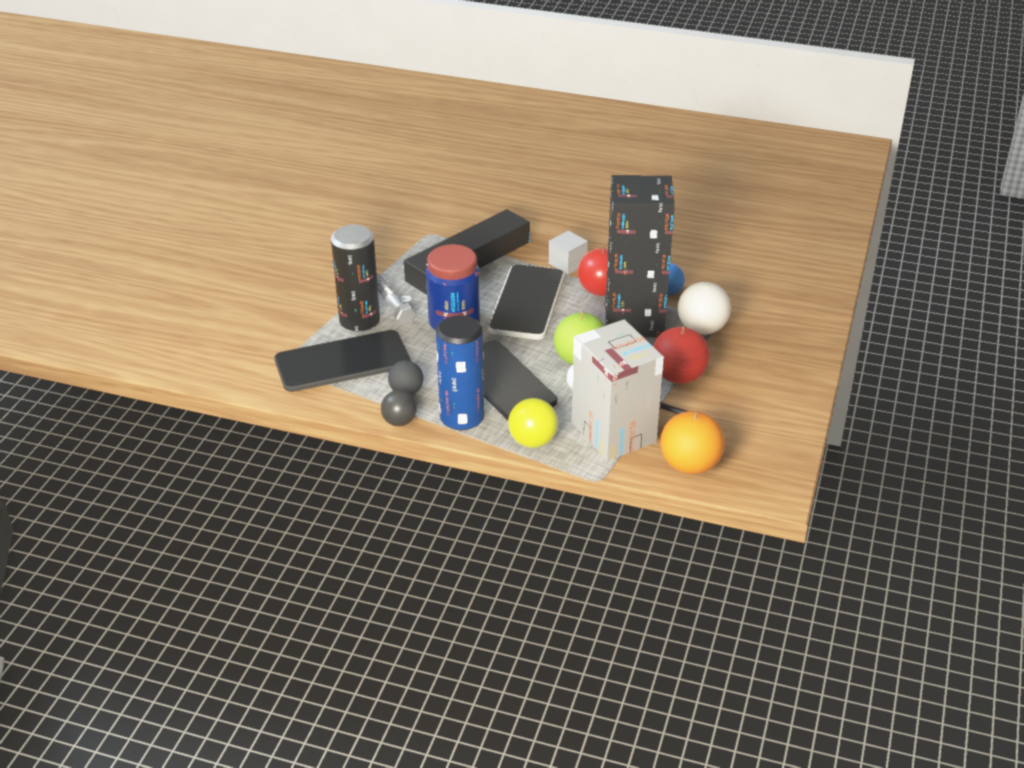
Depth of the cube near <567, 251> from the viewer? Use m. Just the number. 1.86
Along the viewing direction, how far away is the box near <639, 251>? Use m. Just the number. 1.69
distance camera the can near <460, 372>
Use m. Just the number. 1.57
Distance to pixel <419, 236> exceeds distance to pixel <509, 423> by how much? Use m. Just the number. 0.38
